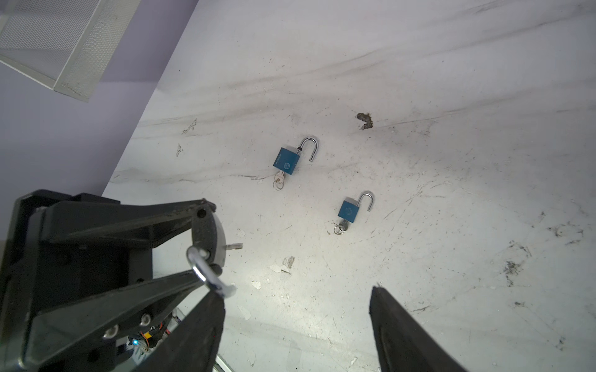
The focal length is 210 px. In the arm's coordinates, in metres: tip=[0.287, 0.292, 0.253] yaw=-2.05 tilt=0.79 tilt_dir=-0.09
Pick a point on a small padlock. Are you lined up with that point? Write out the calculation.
Small padlock: at (286, 160)
Spot straight below the gripper: (350, 255)
Offset right in the image ≈ -0.093 m
Offset up in the image ≈ 0.144 m
Image right, in the arm's axes = (cos(yaw), sin(yaw)) = (cos(-2.05), sin(-2.05)) = (-0.461, -0.887)
Image up, in the arm's axes = (-sin(yaw), cos(yaw)) = (0.887, -0.461)
Move = offset right × image right + offset up × image up = -0.093 × (-0.461, -0.887) + 0.144 × (0.887, -0.461) = (0.171, 0.016) m
New position = tip + move = (0.287, 0.292) + (0.171, 0.016) = (0.458, 0.308) m
Distance to move = √(0.171² + 0.016²) = 0.172 m
Lined up (within 0.02 m)? 0.172 ≥ 0.02, so no
